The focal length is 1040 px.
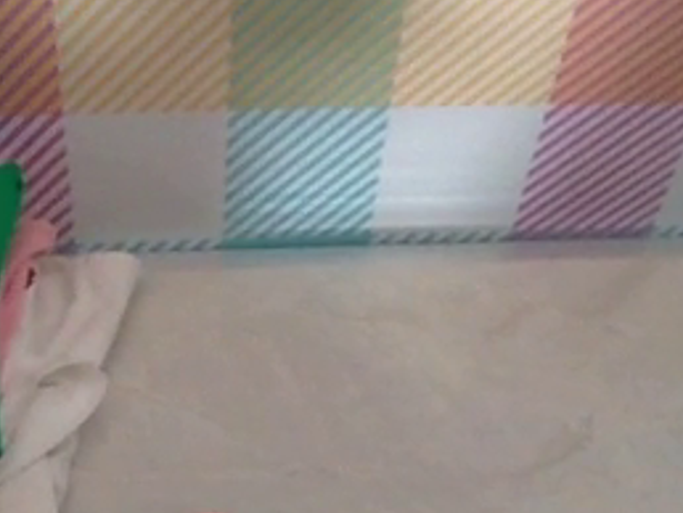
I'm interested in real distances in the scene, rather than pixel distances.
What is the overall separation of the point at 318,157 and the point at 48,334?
0.601ft

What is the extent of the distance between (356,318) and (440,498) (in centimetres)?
12.0

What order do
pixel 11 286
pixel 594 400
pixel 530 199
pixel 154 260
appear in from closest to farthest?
pixel 11 286, pixel 594 400, pixel 154 260, pixel 530 199

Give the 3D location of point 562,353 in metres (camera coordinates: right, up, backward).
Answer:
(0.114, -0.052, -0.561)

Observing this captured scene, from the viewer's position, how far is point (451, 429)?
1.679 feet

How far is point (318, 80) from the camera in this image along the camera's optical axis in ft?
1.83

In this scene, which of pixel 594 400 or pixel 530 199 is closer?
pixel 594 400

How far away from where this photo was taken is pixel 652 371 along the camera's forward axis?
558 mm

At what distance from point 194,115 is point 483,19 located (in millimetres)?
155

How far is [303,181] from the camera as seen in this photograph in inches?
23.59

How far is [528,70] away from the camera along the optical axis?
57.8 centimetres

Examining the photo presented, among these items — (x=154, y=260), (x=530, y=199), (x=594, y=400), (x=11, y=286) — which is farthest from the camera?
(x=530, y=199)

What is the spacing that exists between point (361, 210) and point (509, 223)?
92 millimetres

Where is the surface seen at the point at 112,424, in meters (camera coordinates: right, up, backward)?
(-0.111, -0.081, -0.489)

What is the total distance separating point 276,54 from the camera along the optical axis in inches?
21.42

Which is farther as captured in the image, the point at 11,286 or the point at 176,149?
the point at 176,149

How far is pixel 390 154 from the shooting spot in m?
0.60

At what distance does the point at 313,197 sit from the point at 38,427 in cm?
22.3

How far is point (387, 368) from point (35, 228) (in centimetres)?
19.6

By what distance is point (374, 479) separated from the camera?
0.48 metres

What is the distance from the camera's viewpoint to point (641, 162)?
0.63 metres

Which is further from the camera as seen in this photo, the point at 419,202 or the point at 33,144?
the point at 419,202

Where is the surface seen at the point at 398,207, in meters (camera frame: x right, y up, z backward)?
(0.032, 0.027, -0.623)
